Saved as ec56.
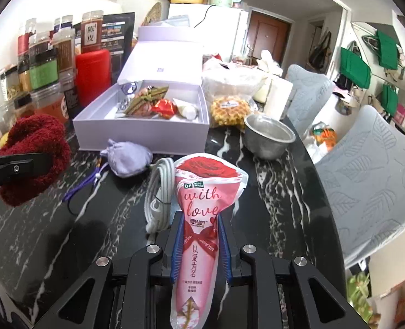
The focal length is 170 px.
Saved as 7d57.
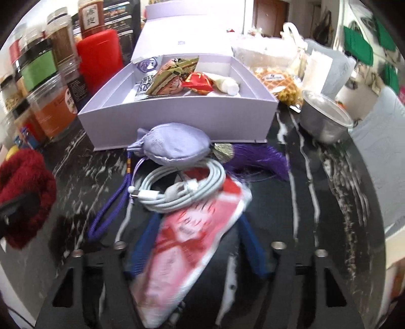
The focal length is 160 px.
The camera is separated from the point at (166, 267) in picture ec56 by 7 centimeters.
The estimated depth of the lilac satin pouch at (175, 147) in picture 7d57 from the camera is 12 centimeters.
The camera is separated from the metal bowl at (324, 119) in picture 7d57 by 15 centimeters.
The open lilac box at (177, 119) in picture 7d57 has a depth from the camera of 15 centimeters.
